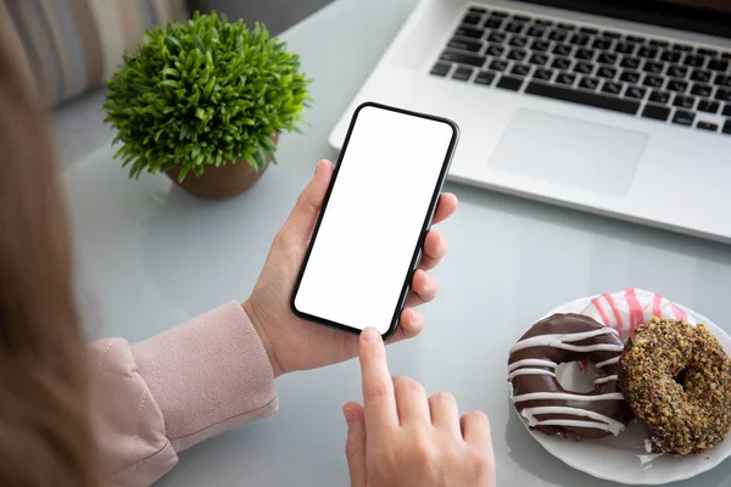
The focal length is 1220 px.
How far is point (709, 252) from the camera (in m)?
0.857
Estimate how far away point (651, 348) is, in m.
0.718
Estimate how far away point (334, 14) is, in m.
1.098
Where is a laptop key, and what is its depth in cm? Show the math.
Pixel: (582, 98)
Edges: (526, 87), (639, 108)
Size in pixels = sqrt((639 - 526)^2 + (108 - 87)^2) = 115 px
Real size ≈ 9.0 cm
Distance from the camera = focal length * real size / size in pixels = 1220 * 9.0 / 115 = 95.5 cm
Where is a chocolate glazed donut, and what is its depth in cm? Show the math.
Pixel: (552, 395)
Edges: (540, 322), (597, 438)
Size in pixels = sqrt((597 - 540)^2 + (438 - 322)^2) = 129 px
Real size ≈ 7.8 cm
Distance from the camera = focal length * real size / size in pixels = 1220 * 7.8 / 129 = 73.8 cm
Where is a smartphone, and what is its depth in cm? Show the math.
Pixel: (375, 219)
Edges: (334, 326), (414, 112)
Size in pixels = sqrt((414 - 334)^2 + (326 - 112)^2) = 228 px
Real size ≈ 14.4 cm
Distance from the camera = focal length * real size / size in pixels = 1220 * 14.4 / 228 = 77.1 cm
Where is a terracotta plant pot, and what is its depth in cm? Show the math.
Pixel: (219, 179)
Edges: (173, 182), (266, 169)
Size in pixels = sqrt((266 - 173)^2 + (182 - 169)^2) = 94 px
Real size ≈ 6.7 cm
Distance from the camera = focal length * real size / size in pixels = 1220 * 6.7 / 94 = 87.0 cm
